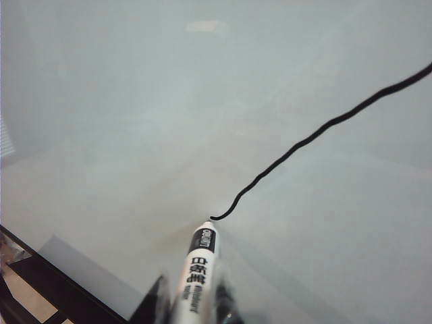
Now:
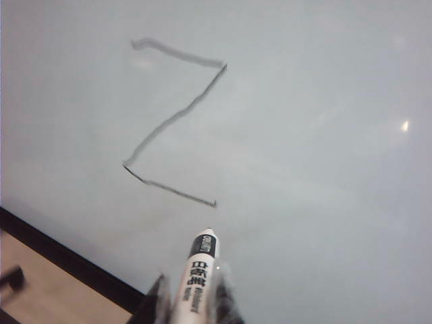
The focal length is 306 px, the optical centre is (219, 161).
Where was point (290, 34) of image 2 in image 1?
out of view
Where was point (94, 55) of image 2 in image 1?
out of view
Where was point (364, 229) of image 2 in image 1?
out of view
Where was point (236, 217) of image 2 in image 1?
out of view
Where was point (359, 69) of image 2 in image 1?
out of view
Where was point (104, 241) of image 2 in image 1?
out of view
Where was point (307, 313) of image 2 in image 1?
out of view
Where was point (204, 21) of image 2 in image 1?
out of view
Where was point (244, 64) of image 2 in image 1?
out of view
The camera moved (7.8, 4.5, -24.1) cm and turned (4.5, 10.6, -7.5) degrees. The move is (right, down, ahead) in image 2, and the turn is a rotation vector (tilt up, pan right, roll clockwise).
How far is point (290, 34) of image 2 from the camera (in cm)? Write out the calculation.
Same point in image 1: out of view, so can't triangulate
Estimated depth ≈ 29.8 cm
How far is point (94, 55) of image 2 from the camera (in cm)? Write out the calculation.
Same point in image 1: out of view, so can't triangulate
Estimated depth ≈ 41.3 cm
